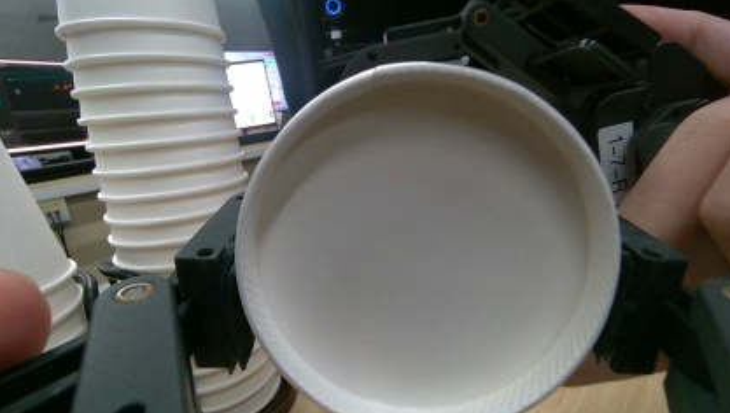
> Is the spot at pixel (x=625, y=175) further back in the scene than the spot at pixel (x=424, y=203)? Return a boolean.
True
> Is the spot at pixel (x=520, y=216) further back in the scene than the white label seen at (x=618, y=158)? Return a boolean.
False
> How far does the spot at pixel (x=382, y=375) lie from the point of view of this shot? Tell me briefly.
77 mm, roughly.
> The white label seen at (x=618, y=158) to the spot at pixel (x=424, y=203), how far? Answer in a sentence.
That's roughly 91 mm.
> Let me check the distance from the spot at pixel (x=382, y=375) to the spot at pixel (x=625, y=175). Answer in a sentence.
It comes to 111 mm.
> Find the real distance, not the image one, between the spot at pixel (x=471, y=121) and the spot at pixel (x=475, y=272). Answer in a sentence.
I'd say 31 mm.
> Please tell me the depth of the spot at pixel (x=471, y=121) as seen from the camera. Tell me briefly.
77 mm, roughly.
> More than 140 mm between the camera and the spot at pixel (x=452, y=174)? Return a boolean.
False
